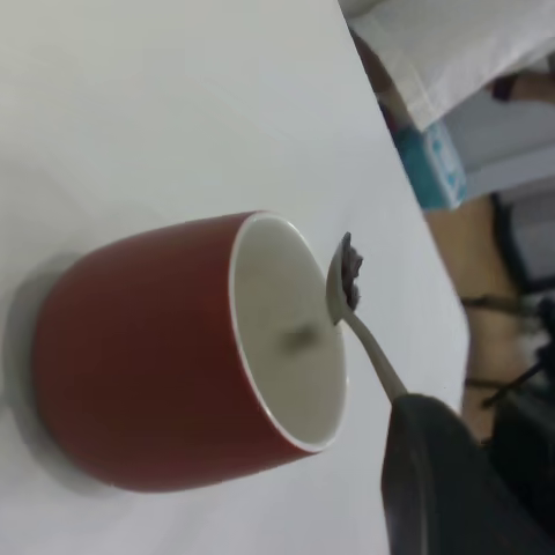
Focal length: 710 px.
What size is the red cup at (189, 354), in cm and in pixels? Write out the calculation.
Physical size ≈ 10.5 cm
Endpoints: (35, 393), (329, 320)
Size in the image = √((329 - 35)² + (393 - 320)²) = 303 px
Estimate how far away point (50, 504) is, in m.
0.245
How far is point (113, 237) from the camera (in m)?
0.307
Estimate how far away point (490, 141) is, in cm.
139.4
